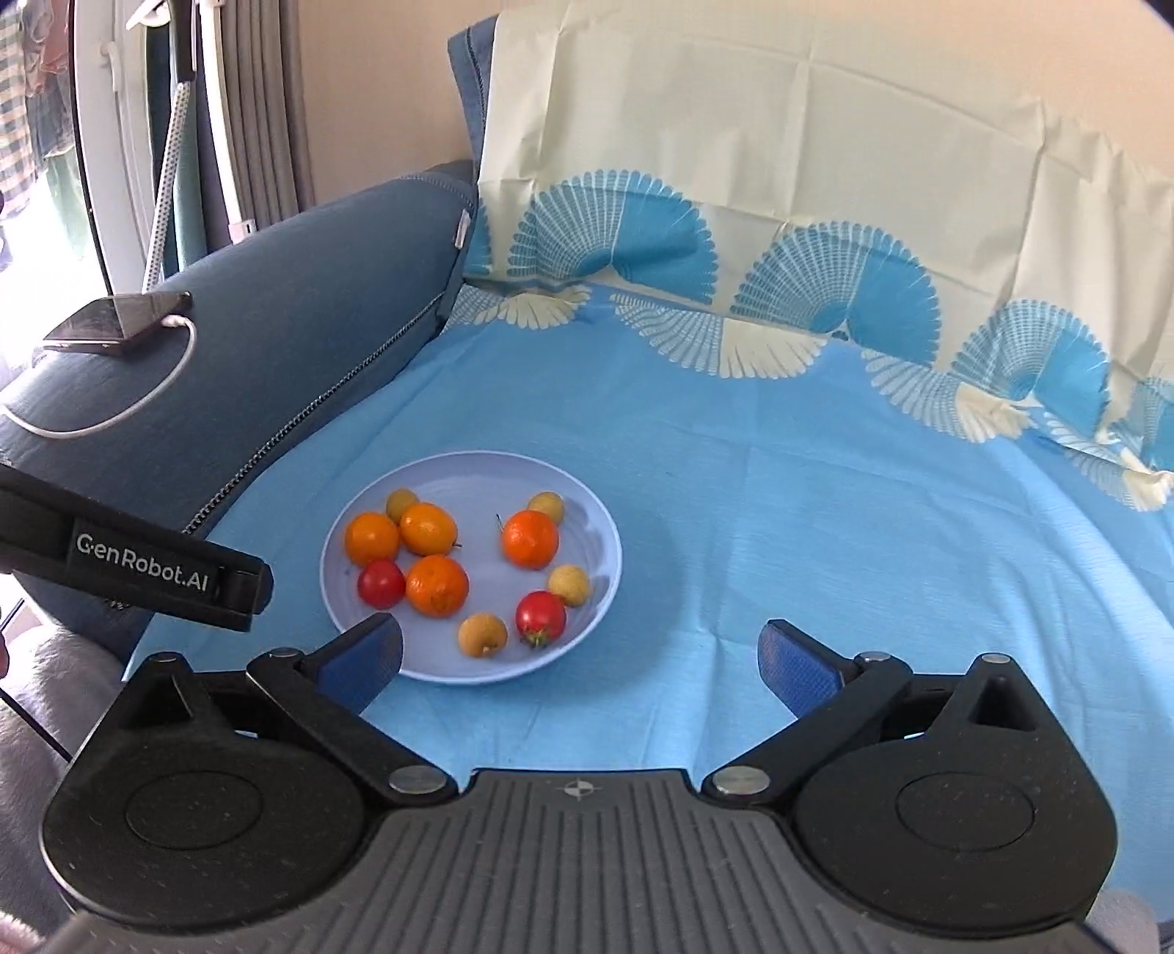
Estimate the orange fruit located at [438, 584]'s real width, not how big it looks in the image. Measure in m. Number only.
0.038
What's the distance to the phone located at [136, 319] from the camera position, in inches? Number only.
11.3
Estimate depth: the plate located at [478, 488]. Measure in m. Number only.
0.408
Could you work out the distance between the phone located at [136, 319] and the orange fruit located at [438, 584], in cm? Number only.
30.2
